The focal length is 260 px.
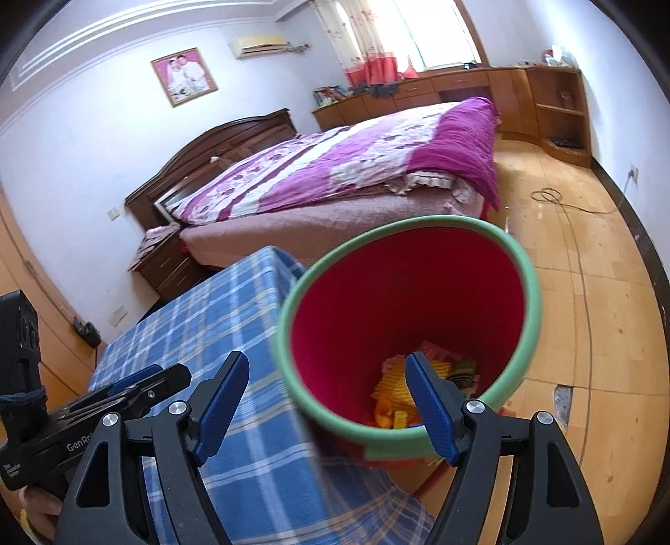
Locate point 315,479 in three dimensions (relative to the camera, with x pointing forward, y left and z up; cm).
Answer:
(15.2, 1.1, -14.2)

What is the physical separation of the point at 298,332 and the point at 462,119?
1139 mm

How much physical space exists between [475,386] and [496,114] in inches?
77.74

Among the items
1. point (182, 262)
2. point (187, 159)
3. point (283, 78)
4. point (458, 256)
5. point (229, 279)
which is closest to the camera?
point (458, 256)

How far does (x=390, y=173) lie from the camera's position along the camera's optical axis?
24.78 inches

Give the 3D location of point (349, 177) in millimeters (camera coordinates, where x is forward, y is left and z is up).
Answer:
(743, -59, 335)

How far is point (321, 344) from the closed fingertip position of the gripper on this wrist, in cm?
17.1

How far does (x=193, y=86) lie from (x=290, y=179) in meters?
2.02

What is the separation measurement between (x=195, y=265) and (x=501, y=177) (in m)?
2.32

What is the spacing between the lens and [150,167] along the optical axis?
164.0cm

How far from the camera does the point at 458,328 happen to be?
344 millimetres

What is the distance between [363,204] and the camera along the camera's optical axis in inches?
27.48

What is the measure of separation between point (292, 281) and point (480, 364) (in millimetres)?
352

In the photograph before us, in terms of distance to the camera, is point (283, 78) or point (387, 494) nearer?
point (387, 494)

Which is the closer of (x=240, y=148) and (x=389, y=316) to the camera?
(x=389, y=316)

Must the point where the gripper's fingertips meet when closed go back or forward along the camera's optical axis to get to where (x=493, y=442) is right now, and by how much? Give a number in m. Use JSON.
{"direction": "back", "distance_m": 0.075}

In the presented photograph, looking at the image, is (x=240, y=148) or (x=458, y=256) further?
(x=240, y=148)

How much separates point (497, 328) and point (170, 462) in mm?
319

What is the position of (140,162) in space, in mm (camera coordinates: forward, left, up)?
(1566, 1596, 1046)

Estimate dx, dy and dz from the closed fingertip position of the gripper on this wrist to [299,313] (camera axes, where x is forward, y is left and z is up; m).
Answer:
(0.144, 0.033, 0.008)

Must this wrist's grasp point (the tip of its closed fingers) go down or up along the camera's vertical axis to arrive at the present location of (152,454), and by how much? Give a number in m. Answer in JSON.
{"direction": "down", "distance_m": 0.020}

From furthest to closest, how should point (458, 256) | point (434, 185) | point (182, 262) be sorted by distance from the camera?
point (182, 262)
point (434, 185)
point (458, 256)

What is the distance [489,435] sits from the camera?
0.186 ft

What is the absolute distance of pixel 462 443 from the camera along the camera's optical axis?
0.06 m

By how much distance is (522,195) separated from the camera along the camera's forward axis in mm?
1154

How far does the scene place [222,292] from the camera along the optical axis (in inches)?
16.82

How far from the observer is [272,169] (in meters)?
1.72
